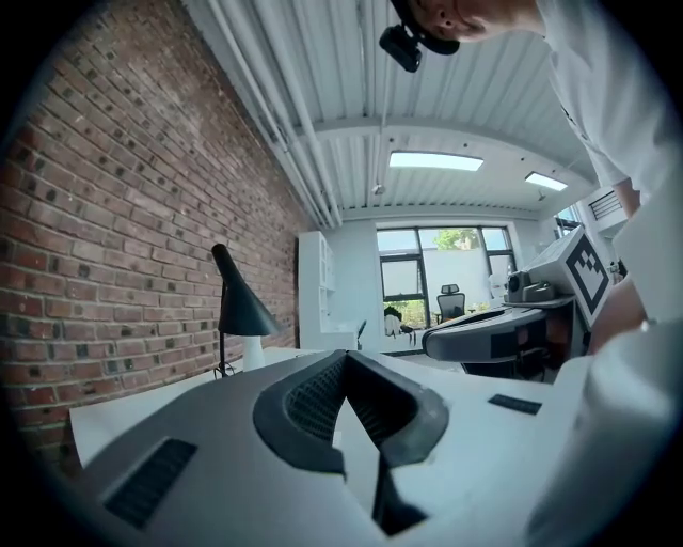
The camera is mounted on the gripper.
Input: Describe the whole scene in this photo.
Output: A fisheye view shows a bright room with a brick wall on the left, a white ribbed ceiling with light panels, and large windows at the back. A black desk lamp stands near the wall, and dark gripper jaws fill the lower middle. A person in a white top and dark cap leans in from the upper right, near a grey device with a black-and-white square marker.
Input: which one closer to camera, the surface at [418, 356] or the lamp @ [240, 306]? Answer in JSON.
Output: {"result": "lamp @ [240, 306]"}
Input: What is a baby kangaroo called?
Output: A joey
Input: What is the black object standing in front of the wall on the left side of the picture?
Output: A desk lamp
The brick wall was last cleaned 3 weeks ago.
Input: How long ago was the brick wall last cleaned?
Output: 3 weeks ago
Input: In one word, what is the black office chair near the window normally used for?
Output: Sitting
